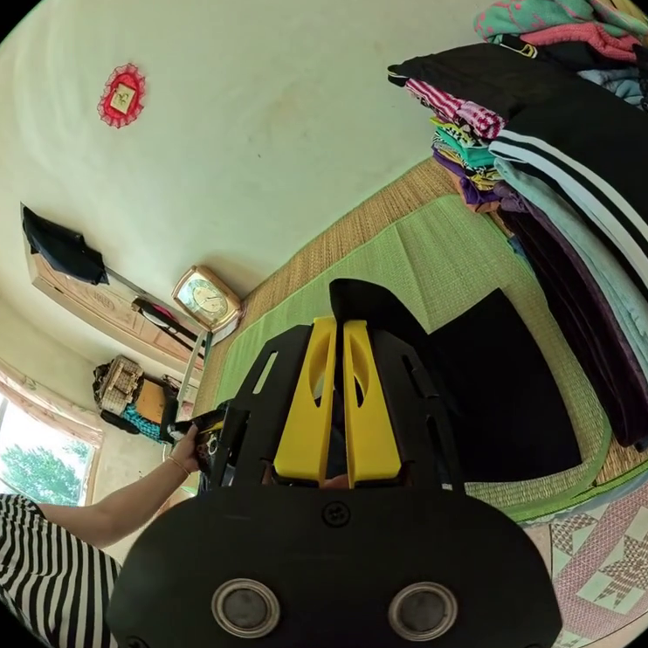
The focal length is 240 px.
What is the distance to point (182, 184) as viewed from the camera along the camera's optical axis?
820 mm

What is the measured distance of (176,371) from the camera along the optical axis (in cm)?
217.2

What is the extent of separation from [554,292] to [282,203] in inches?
36.32

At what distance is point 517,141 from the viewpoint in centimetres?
17.0

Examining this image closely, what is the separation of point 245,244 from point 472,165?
95.0cm

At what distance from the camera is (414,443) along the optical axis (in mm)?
63

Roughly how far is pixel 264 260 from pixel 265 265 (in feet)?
0.081

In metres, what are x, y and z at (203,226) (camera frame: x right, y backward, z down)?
(-0.547, -0.982, -0.435)

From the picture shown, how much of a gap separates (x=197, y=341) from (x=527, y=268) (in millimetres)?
1540

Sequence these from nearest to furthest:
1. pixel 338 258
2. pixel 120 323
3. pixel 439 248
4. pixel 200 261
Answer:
pixel 439 248, pixel 338 258, pixel 200 261, pixel 120 323

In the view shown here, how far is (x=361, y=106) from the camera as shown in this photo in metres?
0.596

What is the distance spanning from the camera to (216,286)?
3.831 ft

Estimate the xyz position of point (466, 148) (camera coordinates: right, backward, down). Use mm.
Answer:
(272, -353, -345)

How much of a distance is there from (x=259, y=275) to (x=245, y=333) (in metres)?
0.306

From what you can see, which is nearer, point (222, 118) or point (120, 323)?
point (222, 118)

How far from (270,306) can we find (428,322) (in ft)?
2.348

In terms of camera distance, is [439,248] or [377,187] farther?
[377,187]

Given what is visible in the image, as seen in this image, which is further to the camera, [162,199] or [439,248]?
[162,199]

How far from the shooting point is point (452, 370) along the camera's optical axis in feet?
1.171

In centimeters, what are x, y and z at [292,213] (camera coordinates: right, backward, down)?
(-12.9, -93.2, -44.5)

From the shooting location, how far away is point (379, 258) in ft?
2.122

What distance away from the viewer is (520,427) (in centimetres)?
24.4

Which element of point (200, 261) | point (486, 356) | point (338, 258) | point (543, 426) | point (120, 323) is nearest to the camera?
point (543, 426)
